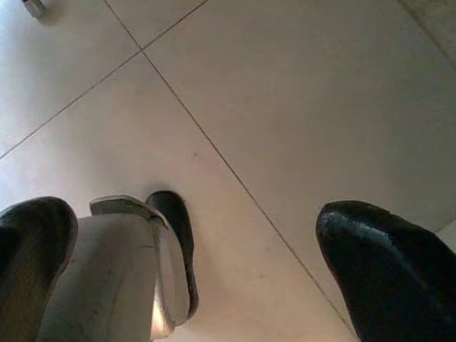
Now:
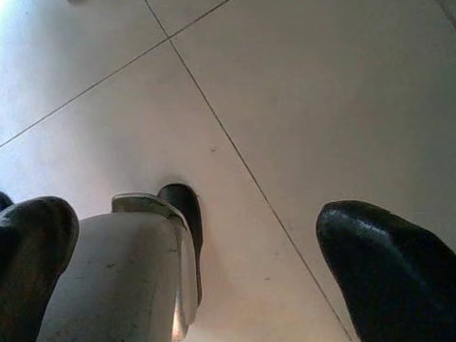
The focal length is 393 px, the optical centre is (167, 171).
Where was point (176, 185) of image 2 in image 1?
[162, 192]
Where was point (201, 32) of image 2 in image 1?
[173, 41]
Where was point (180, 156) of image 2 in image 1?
[164, 164]
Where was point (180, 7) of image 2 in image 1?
[151, 19]
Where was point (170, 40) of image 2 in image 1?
[143, 51]
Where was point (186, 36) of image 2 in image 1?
[159, 46]
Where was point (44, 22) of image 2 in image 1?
[18, 45]
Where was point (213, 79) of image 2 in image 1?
[189, 85]
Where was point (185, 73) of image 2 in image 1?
[161, 82]
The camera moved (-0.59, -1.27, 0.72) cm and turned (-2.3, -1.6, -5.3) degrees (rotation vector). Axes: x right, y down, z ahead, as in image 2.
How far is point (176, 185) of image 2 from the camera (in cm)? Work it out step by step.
In image 1: (162, 192)
Lens distortion: small
Without the rotation = (162, 192) rotated by (2.3, 1.6, 5.3) degrees = (172, 176)
Disparity in y = 176 − 185 = -9 px, too small to triangulate
Depth by eye ≈ 59.0 cm
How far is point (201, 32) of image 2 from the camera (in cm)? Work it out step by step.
In image 1: (173, 41)
Lens distortion: small
Without the rotation = (173, 41) rotated by (2.3, 1.6, 5.3) degrees = (197, 25)
Disparity in y = 25 − 32 = -7 px, too small to triangulate
Depth by eye ≈ 58.7 cm
